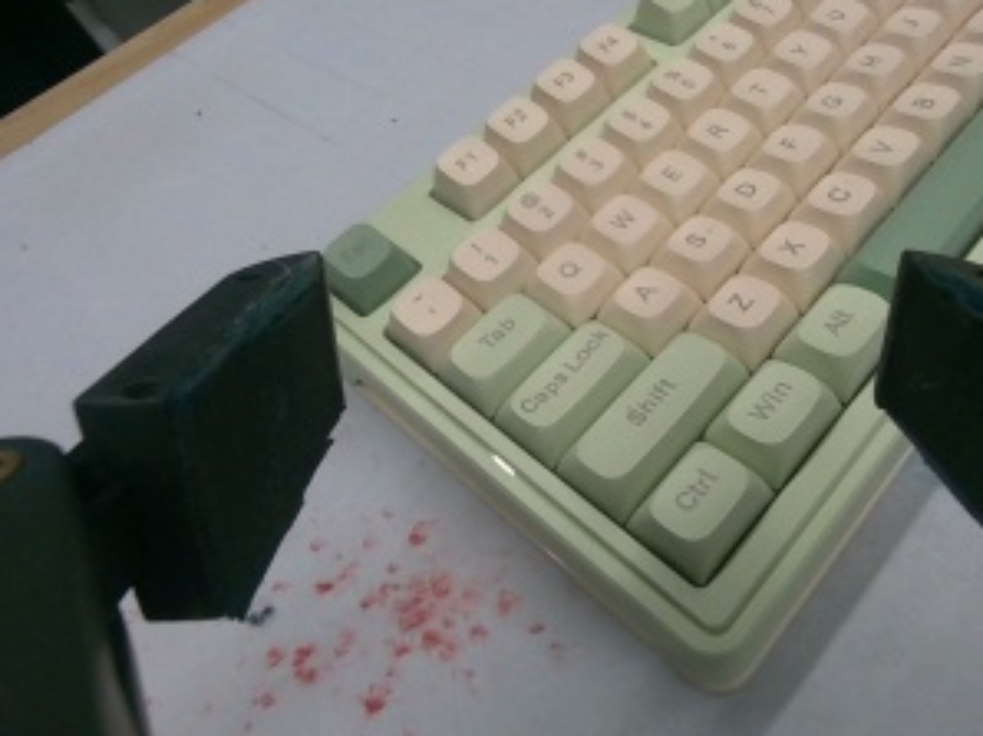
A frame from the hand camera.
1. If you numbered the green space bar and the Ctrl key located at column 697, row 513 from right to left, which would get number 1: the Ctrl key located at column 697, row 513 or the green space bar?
The green space bar
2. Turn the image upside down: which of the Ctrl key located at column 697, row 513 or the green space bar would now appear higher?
The Ctrl key
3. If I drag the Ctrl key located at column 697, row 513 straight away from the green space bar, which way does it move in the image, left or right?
Left
